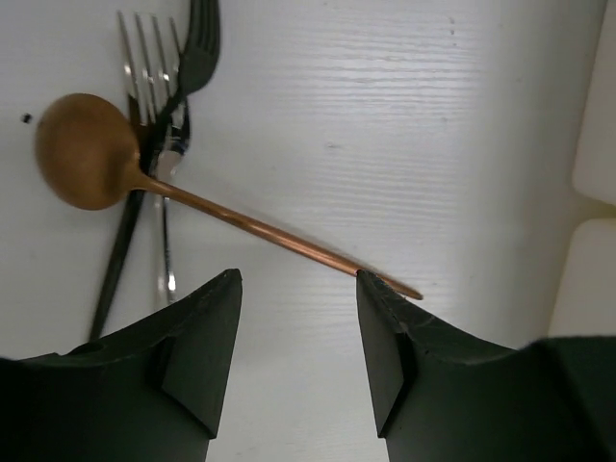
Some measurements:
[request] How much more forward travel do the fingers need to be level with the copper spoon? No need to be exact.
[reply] 5 cm.
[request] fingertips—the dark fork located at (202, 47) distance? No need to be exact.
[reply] 11 cm.
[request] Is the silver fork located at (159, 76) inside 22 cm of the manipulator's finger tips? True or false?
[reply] True.
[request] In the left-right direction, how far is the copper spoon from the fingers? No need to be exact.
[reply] 9 cm to the left.
